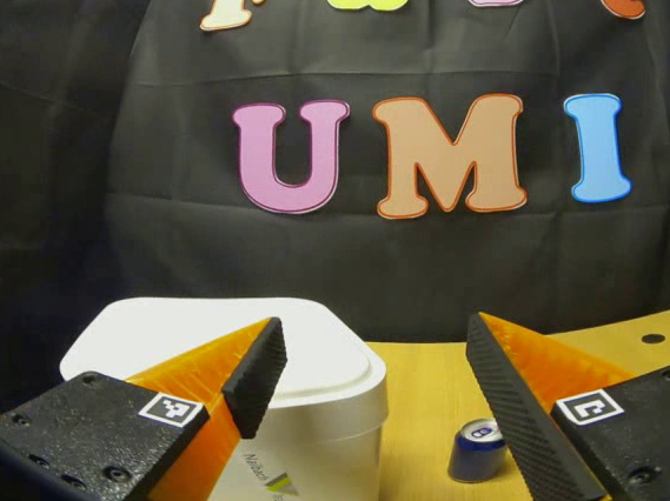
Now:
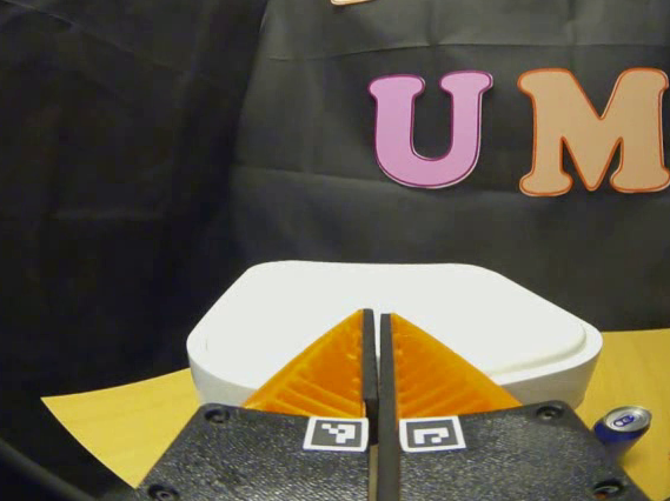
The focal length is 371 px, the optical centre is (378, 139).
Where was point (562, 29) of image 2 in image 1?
[420, 57]
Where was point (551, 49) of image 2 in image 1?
[408, 78]
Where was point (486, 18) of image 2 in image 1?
[347, 46]
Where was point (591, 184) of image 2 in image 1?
[447, 205]
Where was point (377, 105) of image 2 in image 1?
[240, 133]
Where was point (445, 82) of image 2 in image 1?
[304, 111]
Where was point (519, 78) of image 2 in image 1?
[375, 107]
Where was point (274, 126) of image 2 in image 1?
[143, 153]
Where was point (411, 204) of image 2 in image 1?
[276, 228]
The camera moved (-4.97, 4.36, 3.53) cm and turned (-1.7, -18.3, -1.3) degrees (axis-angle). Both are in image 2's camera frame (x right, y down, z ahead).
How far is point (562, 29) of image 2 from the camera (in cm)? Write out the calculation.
Match in image 1: (420, 57)
Lens distortion: too large to triangulate
Estimated depth ≈ 71.3 cm
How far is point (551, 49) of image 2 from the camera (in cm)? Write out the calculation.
Match in image 1: (408, 78)
Lens distortion: too large to triangulate
Estimated depth ≈ 71.8 cm
